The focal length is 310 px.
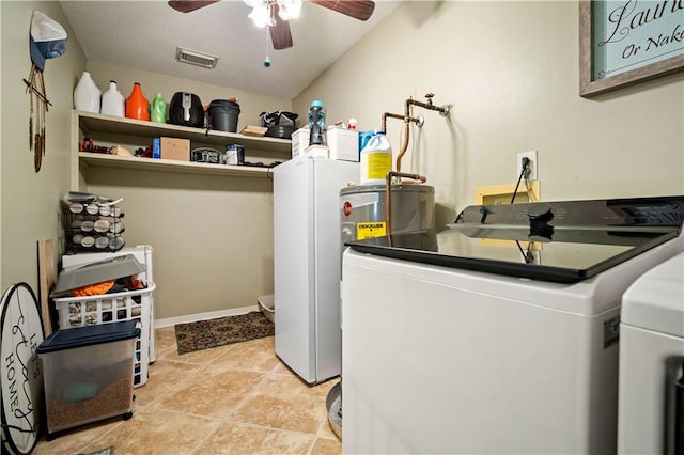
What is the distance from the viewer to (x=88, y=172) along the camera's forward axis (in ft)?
8.61

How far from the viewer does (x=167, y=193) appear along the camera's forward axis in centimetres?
294

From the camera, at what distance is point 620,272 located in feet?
1.62

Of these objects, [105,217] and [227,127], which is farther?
[227,127]

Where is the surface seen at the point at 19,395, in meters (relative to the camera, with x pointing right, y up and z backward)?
(-1.30, -0.68, -1.25)

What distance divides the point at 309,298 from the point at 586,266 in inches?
59.4

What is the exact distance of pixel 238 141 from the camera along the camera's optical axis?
3047 millimetres

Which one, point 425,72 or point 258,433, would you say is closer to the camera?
point 258,433

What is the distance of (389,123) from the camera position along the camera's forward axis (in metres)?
2.11

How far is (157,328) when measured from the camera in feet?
9.30

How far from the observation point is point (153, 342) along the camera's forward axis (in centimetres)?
213

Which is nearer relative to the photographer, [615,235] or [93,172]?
[615,235]

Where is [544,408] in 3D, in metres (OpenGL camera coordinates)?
(0.31, -0.28, -0.48)

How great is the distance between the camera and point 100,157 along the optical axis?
7.69 ft

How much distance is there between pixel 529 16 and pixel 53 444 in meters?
2.75

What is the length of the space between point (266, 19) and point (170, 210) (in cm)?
207

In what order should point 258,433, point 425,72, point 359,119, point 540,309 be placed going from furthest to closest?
1. point 359,119
2. point 425,72
3. point 258,433
4. point 540,309

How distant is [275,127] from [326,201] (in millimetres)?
1535

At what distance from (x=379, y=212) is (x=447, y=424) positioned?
37.7 inches

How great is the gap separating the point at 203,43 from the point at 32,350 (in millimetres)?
2228

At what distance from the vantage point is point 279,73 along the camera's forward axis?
2.87 metres

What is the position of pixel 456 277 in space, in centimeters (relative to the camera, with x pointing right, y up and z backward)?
(23, -10, -61)

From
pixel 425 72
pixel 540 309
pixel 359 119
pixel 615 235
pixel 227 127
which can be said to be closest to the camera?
pixel 540 309
